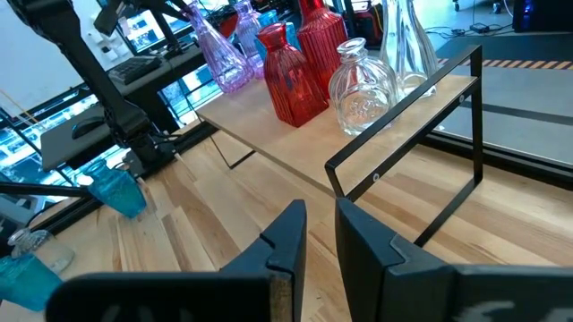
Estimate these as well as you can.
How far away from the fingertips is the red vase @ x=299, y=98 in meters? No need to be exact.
0.25 metres
